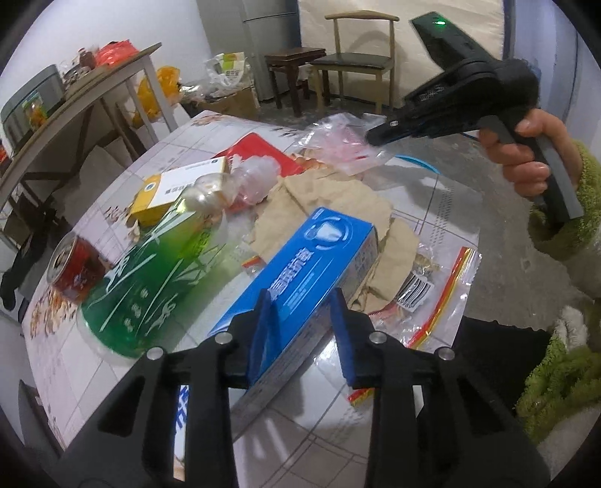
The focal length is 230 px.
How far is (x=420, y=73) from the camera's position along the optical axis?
3.303 ft

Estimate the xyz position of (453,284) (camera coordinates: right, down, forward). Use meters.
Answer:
(0.124, 0.037, 0.157)

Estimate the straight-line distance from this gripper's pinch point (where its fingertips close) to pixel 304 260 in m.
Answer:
0.023

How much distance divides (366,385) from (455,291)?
139 millimetres

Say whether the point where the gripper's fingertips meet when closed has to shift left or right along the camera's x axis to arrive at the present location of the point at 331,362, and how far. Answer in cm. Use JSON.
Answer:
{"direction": "right", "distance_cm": 2.0}

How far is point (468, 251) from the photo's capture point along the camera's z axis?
171 mm

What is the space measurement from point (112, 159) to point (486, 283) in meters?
1.754

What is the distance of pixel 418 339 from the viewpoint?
5.41 inches

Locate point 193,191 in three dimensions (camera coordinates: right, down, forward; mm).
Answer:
(-85, -37, 165)

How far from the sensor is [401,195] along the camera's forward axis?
220 millimetres

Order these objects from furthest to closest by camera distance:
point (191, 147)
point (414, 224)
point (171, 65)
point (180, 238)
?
point (171, 65), point (191, 147), point (414, 224), point (180, 238)

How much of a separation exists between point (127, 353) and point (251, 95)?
153.5 centimetres

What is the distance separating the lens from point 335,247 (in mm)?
136

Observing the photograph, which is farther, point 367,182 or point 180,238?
point 367,182

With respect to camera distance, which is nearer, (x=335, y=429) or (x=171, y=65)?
(x=335, y=429)

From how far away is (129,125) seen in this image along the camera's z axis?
3.784 feet

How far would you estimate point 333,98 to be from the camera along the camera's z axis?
151.3 centimetres

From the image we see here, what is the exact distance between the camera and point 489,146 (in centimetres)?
12.9

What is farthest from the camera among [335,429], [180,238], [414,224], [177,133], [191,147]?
[177,133]

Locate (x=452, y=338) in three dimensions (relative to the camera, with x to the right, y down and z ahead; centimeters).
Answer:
(11.4, 7.5, 13.5)

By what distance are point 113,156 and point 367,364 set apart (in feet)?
4.591

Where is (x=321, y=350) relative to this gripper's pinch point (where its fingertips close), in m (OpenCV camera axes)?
(0.014, 0.042, 0.016)

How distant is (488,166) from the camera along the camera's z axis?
35.85 inches

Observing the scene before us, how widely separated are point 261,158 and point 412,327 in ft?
0.632

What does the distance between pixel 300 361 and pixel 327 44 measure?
186.9 cm

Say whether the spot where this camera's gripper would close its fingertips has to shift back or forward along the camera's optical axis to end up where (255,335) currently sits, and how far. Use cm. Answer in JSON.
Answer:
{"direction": "back", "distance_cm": 4.9}

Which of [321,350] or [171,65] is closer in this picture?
[321,350]
